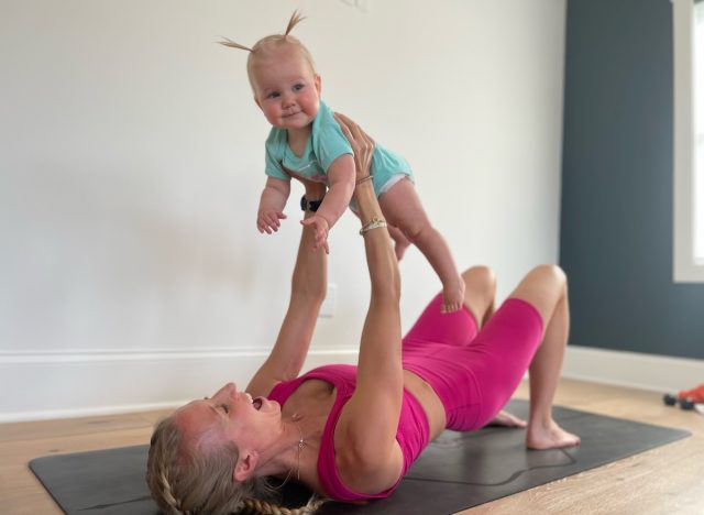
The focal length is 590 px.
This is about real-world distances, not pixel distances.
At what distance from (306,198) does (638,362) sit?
8.48 ft

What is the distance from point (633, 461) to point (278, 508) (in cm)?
117

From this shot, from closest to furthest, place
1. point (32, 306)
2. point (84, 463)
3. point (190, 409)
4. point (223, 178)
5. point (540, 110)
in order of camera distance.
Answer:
point (190, 409)
point (84, 463)
point (32, 306)
point (223, 178)
point (540, 110)

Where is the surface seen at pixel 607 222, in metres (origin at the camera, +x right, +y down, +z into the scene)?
(1.57, -0.21, 3.61)

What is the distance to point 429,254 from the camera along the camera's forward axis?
5.31 feet

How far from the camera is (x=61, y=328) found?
6.63 ft

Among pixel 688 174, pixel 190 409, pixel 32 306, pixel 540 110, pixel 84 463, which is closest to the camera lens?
pixel 190 409

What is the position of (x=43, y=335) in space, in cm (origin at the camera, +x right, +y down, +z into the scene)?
(-105, 26, 199)

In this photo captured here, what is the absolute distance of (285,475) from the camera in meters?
1.24

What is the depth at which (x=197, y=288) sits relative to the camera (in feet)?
7.66

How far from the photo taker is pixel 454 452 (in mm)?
1732

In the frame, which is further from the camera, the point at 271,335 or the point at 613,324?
the point at 613,324

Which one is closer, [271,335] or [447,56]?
[271,335]

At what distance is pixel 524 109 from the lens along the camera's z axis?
3.70 m

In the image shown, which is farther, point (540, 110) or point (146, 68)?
point (540, 110)

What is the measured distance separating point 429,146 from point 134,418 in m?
1.98

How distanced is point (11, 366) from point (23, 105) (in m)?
0.87

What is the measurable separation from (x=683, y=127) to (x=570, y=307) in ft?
4.04

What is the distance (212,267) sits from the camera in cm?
238

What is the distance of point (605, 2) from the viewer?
3742mm

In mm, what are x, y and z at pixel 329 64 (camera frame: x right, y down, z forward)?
(-105, -897, 2725)

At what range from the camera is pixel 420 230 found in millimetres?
1589

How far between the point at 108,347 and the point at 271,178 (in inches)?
40.7
